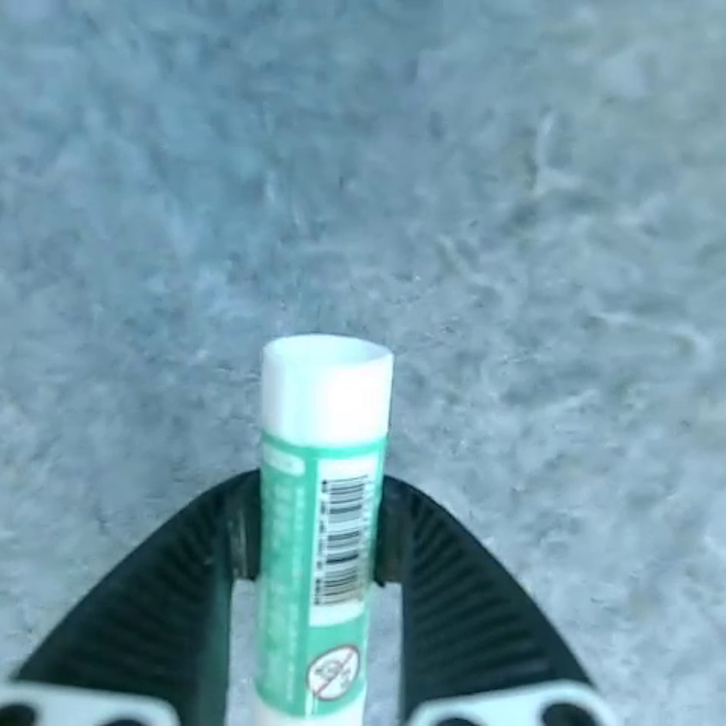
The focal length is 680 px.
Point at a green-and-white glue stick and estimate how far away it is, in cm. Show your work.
Location: (322, 439)
Edges: (263, 529), (373, 531)
Size in pixels = √((373 − 263)² + (531 − 529)²) = 110 px
Physical size ≈ 1.9 cm
Distance = focal length × physical size ÷ size in pixels = 680 × 1.9 ÷ 110 = 11.7 cm
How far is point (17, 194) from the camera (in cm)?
15.0
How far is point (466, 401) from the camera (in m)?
0.168
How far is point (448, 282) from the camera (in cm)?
15.6
